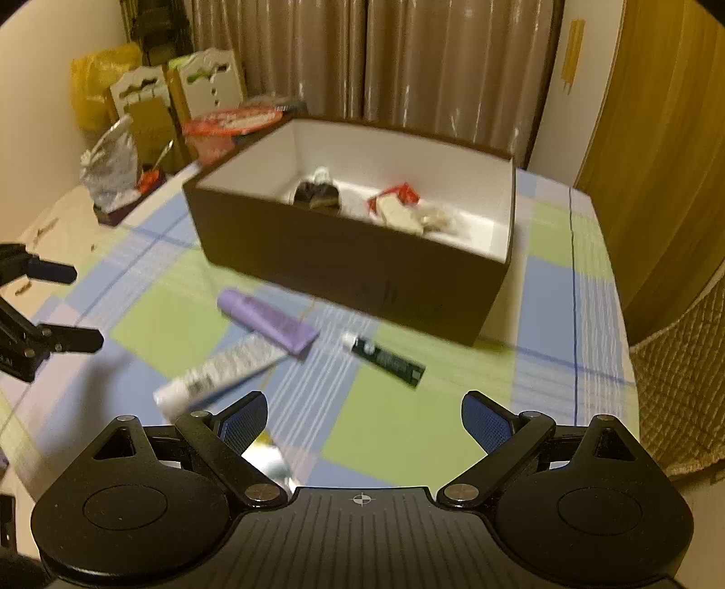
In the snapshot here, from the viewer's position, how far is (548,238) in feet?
1.492

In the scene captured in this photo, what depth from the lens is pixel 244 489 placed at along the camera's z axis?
2.23 inches

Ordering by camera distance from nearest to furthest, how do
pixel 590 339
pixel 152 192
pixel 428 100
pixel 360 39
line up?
pixel 590 339 → pixel 152 192 → pixel 360 39 → pixel 428 100

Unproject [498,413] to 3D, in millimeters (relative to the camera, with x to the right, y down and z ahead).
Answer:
(44, 32, 100)

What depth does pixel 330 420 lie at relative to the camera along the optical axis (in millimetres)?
280

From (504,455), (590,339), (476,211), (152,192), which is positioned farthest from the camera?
(152,192)

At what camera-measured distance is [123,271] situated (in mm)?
394

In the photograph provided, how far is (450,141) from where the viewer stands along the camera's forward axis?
408mm

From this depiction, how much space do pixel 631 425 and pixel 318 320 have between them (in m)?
0.364

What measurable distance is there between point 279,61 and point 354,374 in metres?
1.704

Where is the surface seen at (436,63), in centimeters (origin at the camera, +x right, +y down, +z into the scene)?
(32.5, -109.7, 116.2)

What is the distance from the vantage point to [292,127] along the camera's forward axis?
18.46 inches

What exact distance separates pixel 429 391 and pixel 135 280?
1.297 feet

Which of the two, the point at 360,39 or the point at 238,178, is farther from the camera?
the point at 360,39

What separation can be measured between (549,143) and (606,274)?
29.88 inches

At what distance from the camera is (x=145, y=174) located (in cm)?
101.0

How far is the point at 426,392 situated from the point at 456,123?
56.83 inches

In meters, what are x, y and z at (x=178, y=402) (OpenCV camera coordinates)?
(-0.160, 0.077, 0.257)

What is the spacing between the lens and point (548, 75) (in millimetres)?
947

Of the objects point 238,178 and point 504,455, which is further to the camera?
point 238,178

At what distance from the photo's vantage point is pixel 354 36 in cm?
111.0

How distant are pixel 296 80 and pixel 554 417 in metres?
1.744

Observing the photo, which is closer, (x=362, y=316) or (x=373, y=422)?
(x=373, y=422)
